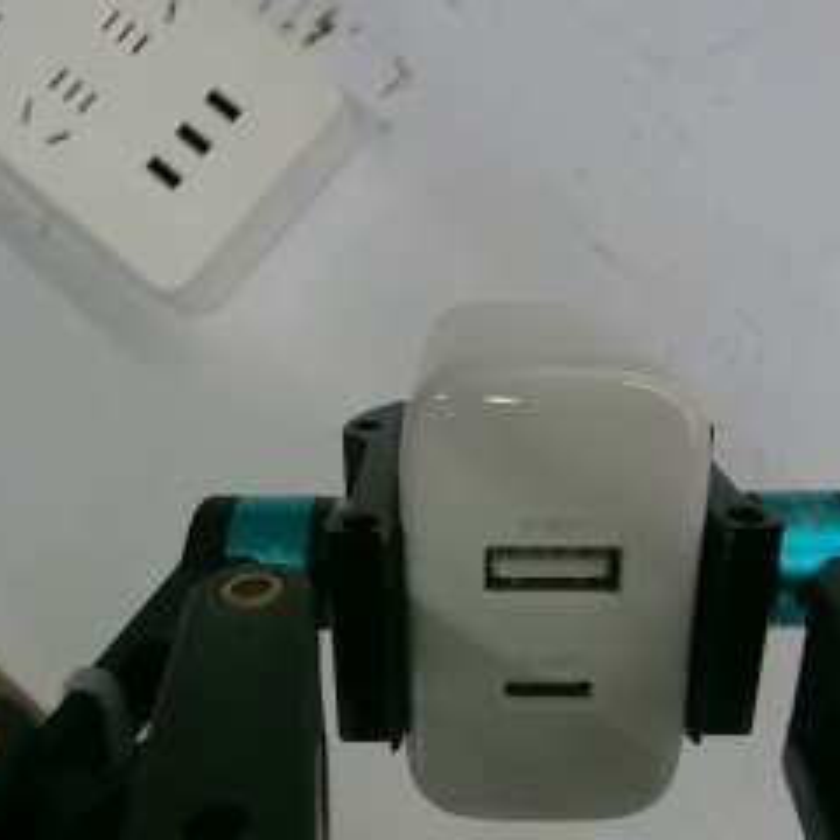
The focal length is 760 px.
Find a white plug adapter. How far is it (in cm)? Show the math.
Position in the image: (558, 428)
Edges: (407, 561), (694, 561)
Size in pixels = 694 − 407 = 287 px
True size ≈ 3.0 cm
Distance from the camera = focal length × true size / size in pixels = 760 × 3.0 / 287 = 7.9 cm
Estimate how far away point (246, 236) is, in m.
0.242
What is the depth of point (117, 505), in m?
0.255
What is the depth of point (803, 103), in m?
0.261
